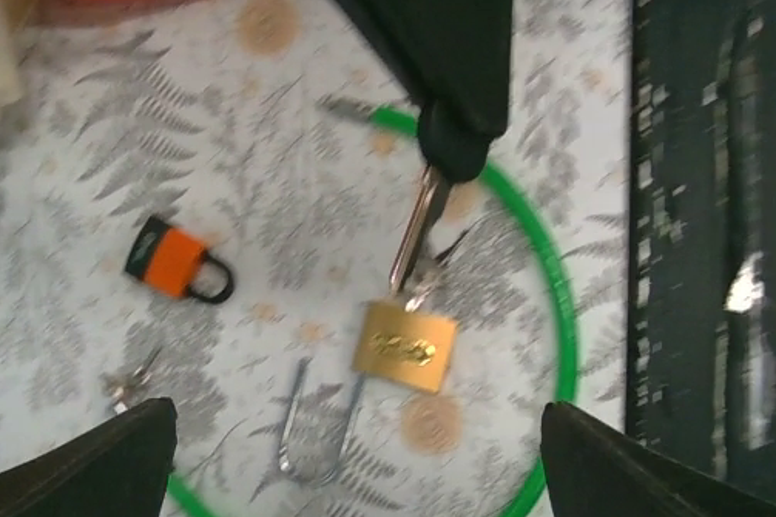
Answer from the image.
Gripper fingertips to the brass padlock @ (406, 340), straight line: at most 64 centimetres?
Yes
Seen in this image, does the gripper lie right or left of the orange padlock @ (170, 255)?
Right
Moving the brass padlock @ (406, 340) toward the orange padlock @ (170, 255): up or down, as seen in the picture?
Up
